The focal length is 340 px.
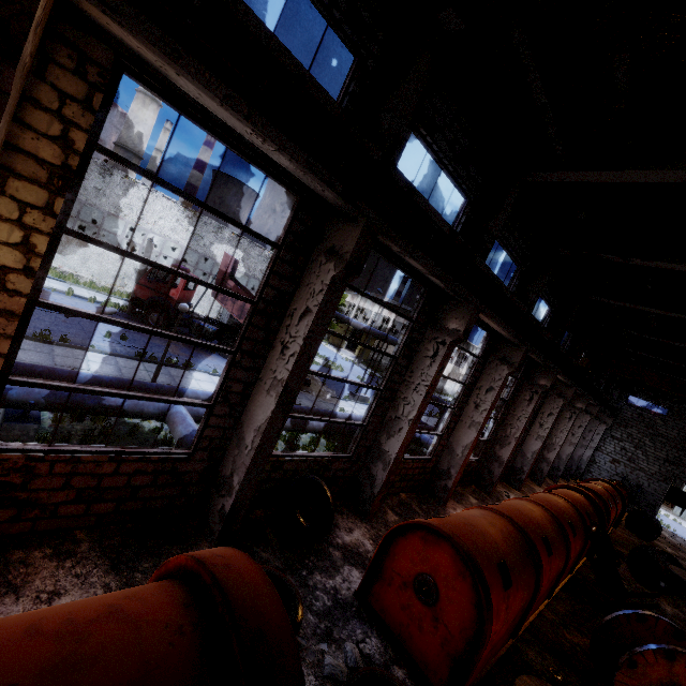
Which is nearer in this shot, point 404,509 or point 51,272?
point 404,509

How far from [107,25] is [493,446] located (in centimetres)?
1782

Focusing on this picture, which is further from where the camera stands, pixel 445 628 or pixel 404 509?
pixel 404 509

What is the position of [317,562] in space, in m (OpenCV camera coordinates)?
(-0.53, 4.64, 7.26)

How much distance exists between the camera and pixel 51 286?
1953 centimetres

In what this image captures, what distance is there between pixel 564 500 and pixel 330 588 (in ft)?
31.4

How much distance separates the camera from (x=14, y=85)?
9.94ft

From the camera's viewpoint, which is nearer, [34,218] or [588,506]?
[34,218]

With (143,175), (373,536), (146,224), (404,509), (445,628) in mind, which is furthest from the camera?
(146,224)

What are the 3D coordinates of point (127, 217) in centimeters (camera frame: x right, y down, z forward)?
(-1503, -877, 2388)

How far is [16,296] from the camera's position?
13.4ft

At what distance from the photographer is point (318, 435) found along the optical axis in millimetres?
15180

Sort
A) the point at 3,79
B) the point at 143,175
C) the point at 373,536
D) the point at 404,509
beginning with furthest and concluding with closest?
the point at 404,509 → the point at 373,536 → the point at 143,175 → the point at 3,79

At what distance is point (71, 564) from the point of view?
4.95 m

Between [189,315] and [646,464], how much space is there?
3776cm

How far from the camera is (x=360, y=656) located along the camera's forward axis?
219 inches

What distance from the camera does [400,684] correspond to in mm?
4863

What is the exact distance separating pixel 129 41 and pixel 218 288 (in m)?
3.03

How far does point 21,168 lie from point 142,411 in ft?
20.4

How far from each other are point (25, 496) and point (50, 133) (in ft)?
15.6

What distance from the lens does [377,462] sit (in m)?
9.62

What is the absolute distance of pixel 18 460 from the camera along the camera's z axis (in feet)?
15.2

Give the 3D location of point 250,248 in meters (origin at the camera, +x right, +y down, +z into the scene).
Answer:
(-8.14, -8.33, 30.11)
